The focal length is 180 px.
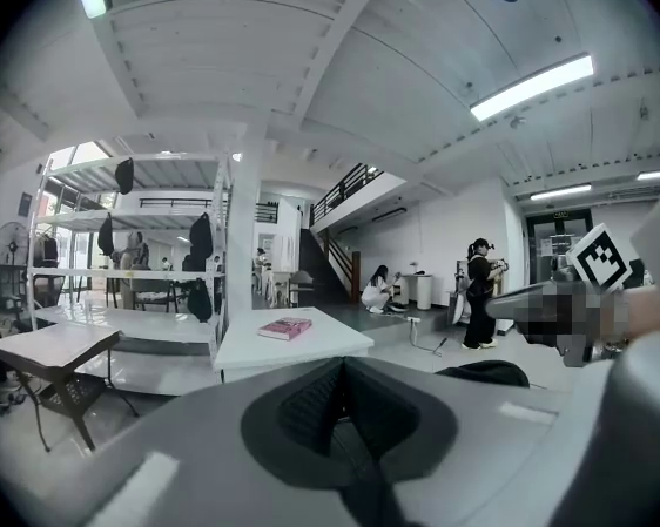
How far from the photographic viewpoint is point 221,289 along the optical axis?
1.751m

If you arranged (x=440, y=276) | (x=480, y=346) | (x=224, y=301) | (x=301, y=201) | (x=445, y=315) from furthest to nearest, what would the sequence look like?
(x=301, y=201)
(x=440, y=276)
(x=445, y=315)
(x=480, y=346)
(x=224, y=301)

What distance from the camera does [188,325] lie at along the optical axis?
3.664 ft

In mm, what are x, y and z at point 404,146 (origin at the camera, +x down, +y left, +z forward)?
(-1747, -1066, 2213)

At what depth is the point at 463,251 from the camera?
9.641 ft

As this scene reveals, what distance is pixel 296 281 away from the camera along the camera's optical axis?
3.521m

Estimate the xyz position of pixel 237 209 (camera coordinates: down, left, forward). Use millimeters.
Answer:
(-510, 868, 1551)

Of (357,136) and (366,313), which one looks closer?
(357,136)

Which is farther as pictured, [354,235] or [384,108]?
[354,235]

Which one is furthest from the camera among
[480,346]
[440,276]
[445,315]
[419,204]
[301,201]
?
[301,201]

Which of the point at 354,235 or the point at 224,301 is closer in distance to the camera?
the point at 224,301

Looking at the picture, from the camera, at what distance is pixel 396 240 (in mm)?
4584

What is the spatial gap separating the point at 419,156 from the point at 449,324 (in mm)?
3125

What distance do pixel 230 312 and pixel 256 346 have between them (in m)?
1.085

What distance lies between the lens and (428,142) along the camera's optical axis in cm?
203.8

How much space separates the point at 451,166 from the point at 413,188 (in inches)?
40.48

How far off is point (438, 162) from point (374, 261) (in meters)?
3.463

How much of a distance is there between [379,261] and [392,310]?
2036mm

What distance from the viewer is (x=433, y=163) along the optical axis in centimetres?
232.5

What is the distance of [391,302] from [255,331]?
3.490 meters

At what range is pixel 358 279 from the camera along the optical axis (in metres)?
4.372

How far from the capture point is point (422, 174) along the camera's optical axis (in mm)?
2645

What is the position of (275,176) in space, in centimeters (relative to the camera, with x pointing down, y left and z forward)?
(-349.2, 221.5, 665.3)
